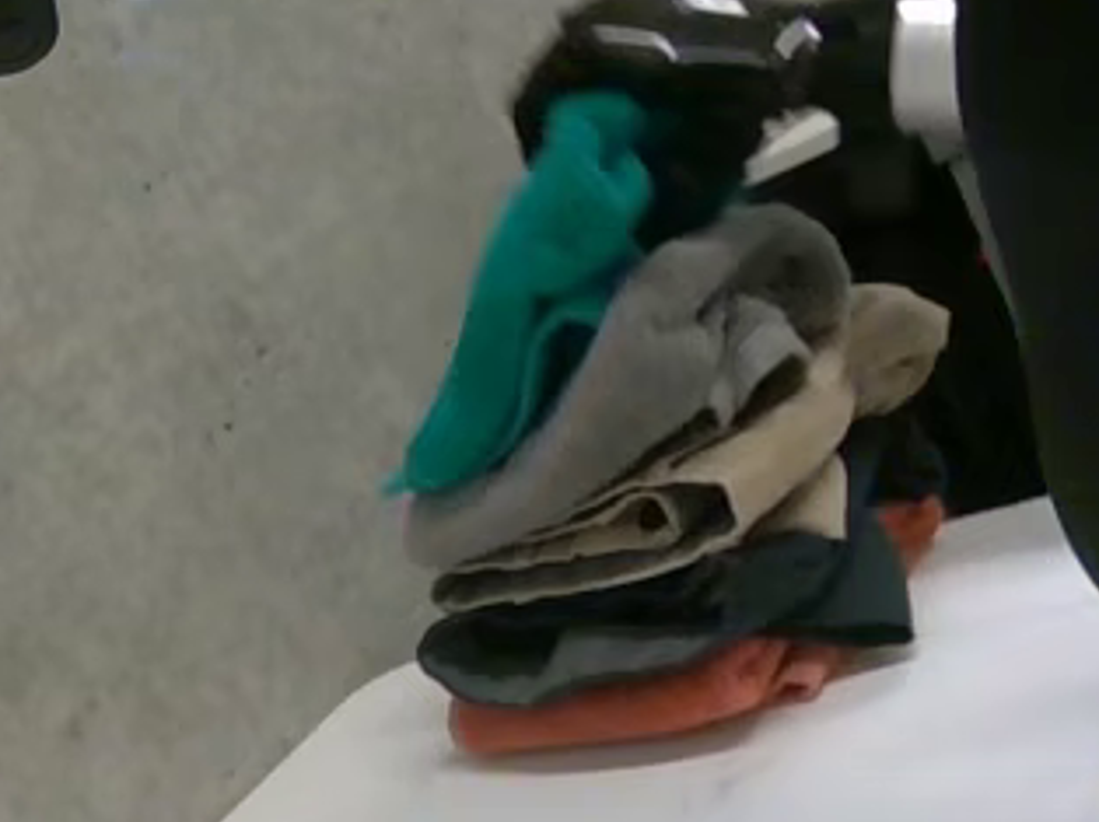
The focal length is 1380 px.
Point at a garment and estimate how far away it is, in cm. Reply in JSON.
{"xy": [561, 250], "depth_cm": 55.5}
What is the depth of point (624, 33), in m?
0.56
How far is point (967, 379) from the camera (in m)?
0.74
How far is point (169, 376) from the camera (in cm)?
94.4
